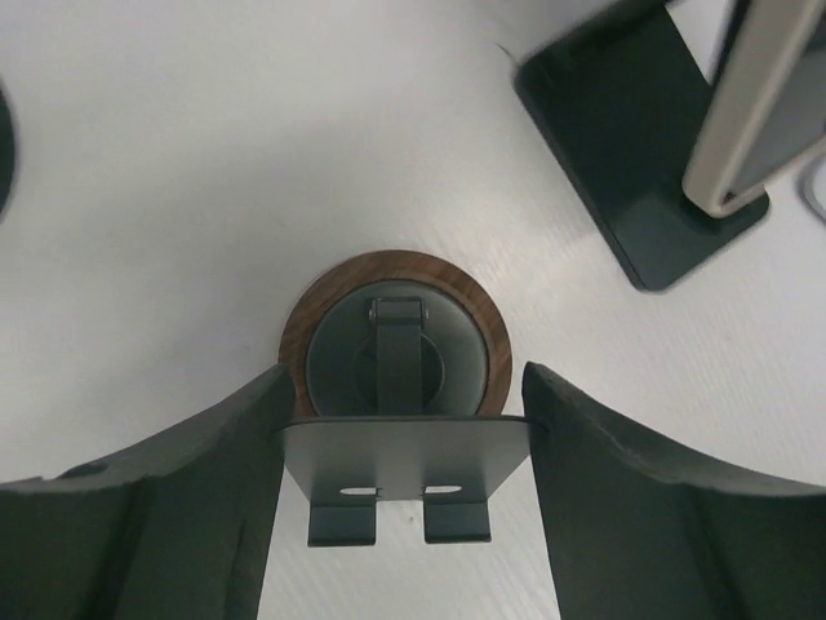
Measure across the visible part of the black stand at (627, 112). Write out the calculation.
Physical size ≈ 11.1 cm
Endpoints: (578, 30), (712, 253)
Size in the image = sqrt((712 - 578)^2 + (253 - 30)^2) = 260 px
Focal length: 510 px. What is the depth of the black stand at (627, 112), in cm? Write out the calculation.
Depth = focal length * physical size / size in the image = 510 * 11.1 / 260 = 21.8 cm
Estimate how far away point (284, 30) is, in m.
0.196
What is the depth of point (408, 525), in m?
0.218
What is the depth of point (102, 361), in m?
0.197
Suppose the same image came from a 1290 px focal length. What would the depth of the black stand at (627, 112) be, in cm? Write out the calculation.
Depth = focal length * physical size / size in the image = 1290 * 11.1 / 260 = 55.1 cm
